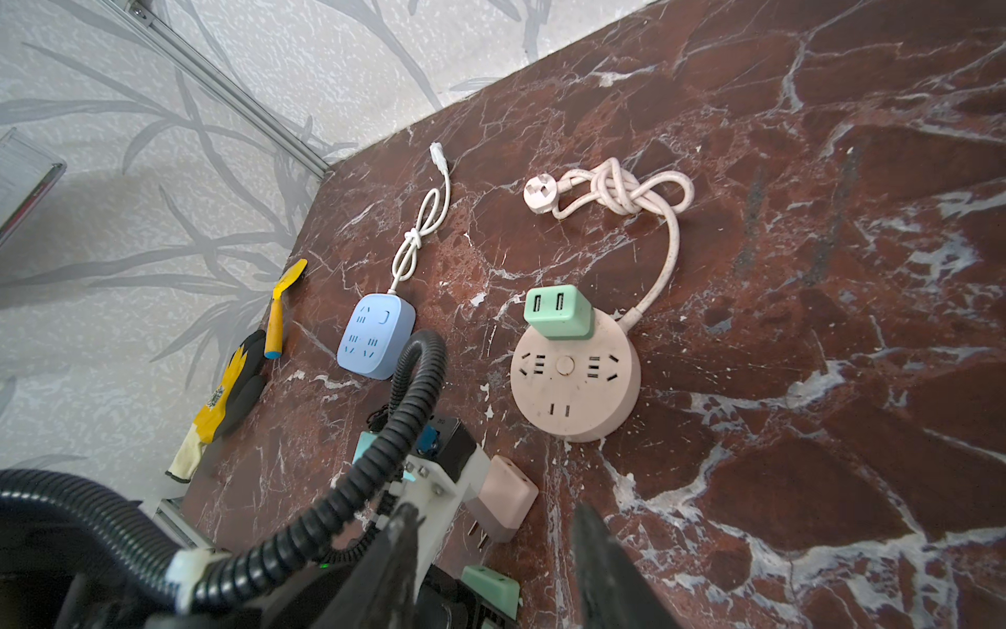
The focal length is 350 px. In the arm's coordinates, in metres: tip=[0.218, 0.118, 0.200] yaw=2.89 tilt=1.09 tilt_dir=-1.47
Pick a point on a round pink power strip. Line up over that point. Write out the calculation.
Round pink power strip: at (574, 381)
Where the gripper would land: (646, 526)
Offset right in the picture ≈ -0.028 m
Offset up in the picture ≈ 0.091 m
Picture right, in the arm's axes = (cos(yaw), sin(yaw)) = (cos(2.89), sin(2.89)) = (-0.969, 0.249)
Picture up, in the arm's axes = (-sin(yaw), cos(yaw)) = (-0.249, -0.969)
Move = offset right × picture right + offset up × picture up = -0.028 × (-0.969, 0.249) + 0.091 × (-0.249, -0.969) = (0.004, -0.095) m
Goal = tip + move = (0.218, 0.118) + (0.004, -0.095) = (0.222, 0.023) m
Length of the move = √(0.004² + (-0.095)²) = 0.095 m
Lined up before moving (within 0.02 m)? 0.095 ≥ 0.02, so no
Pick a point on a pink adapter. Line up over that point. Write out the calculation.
Pink adapter: at (503, 498)
Where the gripper would land: (646, 526)
Offset right in the picture ≈ -0.095 m
Offset up in the picture ≈ 0.019 m
Picture right, in the arm's axes = (cos(yaw), sin(yaw)) = (cos(2.89), sin(2.89)) = (-0.969, 0.249)
Picture up, in the arm's axes = (-sin(yaw), cos(yaw)) = (-0.249, -0.969)
Move = offset right × picture right + offset up × picture up = -0.095 × (-0.969, 0.249) + 0.019 × (-0.249, -0.969) = (0.087, -0.042) m
Goal = tip + move = (0.218, 0.118) + (0.087, -0.042) = (0.305, 0.076) m
Length of the move = √(0.087² + (-0.042)²) = 0.097 m
Lined up before moving (within 0.02 m)? 0.097 ≥ 0.02, so no
